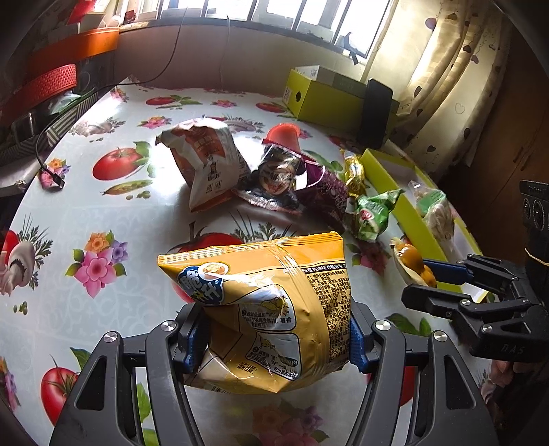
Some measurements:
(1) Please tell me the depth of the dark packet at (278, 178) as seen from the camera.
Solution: 20.8 cm.
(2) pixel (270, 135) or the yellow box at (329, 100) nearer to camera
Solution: Pixel (270, 135).
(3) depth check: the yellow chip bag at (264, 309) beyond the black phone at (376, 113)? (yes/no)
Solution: No.
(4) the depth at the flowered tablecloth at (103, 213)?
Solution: 14.5 cm.
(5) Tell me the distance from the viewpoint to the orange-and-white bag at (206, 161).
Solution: 15.7 cm.
